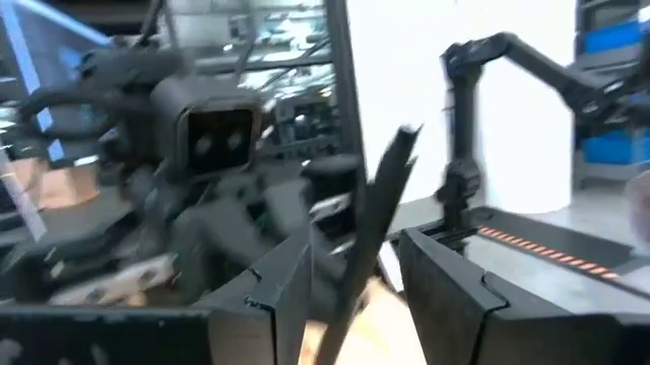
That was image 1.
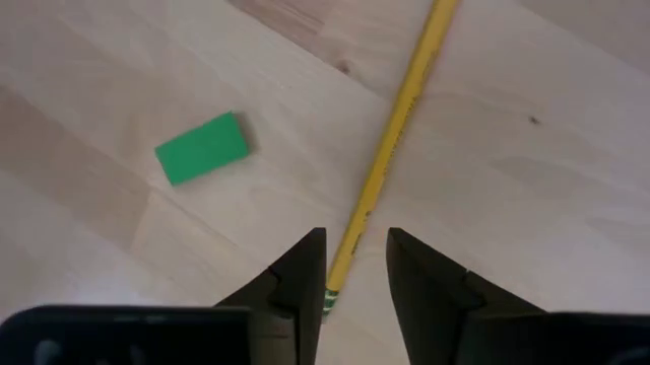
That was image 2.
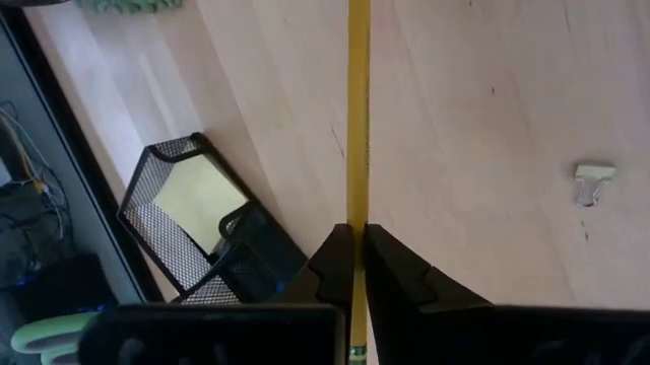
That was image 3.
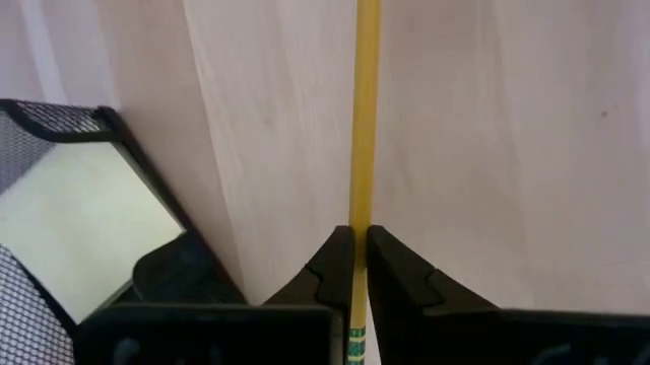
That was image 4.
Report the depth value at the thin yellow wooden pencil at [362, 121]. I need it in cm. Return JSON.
{"value_cm": 10.5}
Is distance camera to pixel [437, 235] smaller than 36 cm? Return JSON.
{"value": true}
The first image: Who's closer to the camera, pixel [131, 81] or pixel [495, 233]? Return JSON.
{"value": "pixel [131, 81]"}
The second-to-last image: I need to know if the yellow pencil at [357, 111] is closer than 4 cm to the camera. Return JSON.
{"value": false}
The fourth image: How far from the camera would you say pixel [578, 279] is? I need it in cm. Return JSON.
{"value_cm": 14.5}
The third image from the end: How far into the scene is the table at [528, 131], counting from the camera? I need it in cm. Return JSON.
{"value_cm": 11.5}
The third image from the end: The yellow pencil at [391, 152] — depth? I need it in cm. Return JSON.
{"value_cm": 12.9}
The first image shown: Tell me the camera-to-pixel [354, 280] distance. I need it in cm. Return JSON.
{"value_cm": 12.6}
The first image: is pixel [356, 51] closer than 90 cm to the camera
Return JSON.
{"value": true}
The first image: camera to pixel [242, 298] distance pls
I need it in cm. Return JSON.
{"value_cm": 6.1}
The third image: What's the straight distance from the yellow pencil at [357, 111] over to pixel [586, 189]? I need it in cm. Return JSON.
{"value_cm": 15.5}
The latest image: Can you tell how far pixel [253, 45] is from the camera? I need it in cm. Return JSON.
{"value_cm": 15.8}
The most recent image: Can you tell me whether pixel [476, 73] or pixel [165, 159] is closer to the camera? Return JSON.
{"value": "pixel [476, 73]"}
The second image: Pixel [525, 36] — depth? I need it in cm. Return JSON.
{"value_cm": 10.8}
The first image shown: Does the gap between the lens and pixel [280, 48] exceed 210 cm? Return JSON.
{"value": true}
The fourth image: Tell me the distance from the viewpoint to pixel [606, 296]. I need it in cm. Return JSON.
{"value_cm": 14.4}
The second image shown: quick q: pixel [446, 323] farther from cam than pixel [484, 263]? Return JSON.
{"value": false}
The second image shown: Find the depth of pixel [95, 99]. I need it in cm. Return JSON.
{"value_cm": 16.0}
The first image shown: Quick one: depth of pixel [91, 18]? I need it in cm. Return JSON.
{"value_cm": 224.4}
